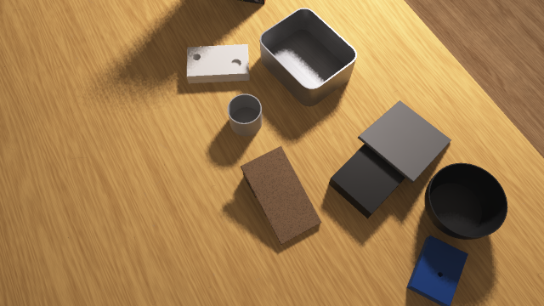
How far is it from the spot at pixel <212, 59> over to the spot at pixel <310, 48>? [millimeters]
134 millimeters.
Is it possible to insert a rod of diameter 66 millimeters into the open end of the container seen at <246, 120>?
No.
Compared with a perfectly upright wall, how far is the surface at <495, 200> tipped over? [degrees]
11 deg.
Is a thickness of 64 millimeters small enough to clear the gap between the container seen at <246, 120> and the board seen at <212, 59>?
No.
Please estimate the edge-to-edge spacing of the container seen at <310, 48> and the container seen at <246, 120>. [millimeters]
50 millimeters.
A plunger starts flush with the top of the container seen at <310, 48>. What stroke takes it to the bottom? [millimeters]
41 millimeters.
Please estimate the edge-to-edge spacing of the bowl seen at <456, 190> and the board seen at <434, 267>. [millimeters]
9 millimeters.
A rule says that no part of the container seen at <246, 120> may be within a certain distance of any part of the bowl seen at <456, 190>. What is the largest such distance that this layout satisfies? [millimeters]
206 millimeters.
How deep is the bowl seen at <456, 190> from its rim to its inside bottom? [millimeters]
35 millimeters.
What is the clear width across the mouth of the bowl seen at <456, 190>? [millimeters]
80 millimeters.
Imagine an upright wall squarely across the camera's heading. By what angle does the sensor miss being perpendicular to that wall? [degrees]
23 deg.
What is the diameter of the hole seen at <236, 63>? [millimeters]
13 millimeters.
